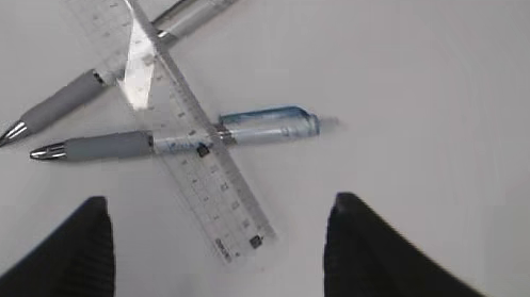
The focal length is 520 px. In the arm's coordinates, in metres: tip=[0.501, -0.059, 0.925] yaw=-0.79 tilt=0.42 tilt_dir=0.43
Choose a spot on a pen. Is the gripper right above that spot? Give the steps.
Pen: at (197, 7)
Where the gripper would land: (171, 145)
Gap right in the picture: about 0.015 m
Gap up in the picture: about 0.067 m
Picture right, in the arm's axes = (cos(yaw), sin(yaw)) = (cos(-0.79), sin(-0.79)) = (0.704, -0.710)
Picture up, in the arm's axes = (-sin(yaw), cos(yaw)) = (0.710, 0.704)
Move = gap right * picture right + gap up * picture up = 0.015 * (0.704, -0.710) + 0.067 * (0.710, 0.704) = (0.058, 0.037) m
Target = tip + move = (0.501, -0.059) + (0.058, 0.037) = (0.559, -0.022) m
Length of the move = sqrt(0.058^2 + 0.037^2) = 0.069 m
Lined up (within 0.02 m)? 0.069 >= 0.02, so no
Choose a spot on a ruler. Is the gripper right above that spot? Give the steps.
Ruler: at (137, 62)
Where the gripper would land: (171, 145)
Gap right in the picture: about -0.015 m
Gap up in the picture: about 0.040 m
Picture right, in the arm's axes = (cos(yaw), sin(yaw)) = (cos(-0.79), sin(-0.79)) = (0.704, -0.710)
Picture up, in the arm's axes = (-sin(yaw), cos(yaw)) = (0.710, 0.704)
Move = gap right * picture right + gap up * picture up = -0.015 * (0.704, -0.710) + 0.040 * (0.710, 0.704) = (0.018, 0.039) m
Target = tip + move = (0.501, -0.059) + (0.018, 0.039) = (0.519, -0.020) m
Length of the move = sqrt(0.018^2 + 0.039^2) = 0.043 m
Lined up (within 0.02 m)? 0.043 >= 0.02, so no
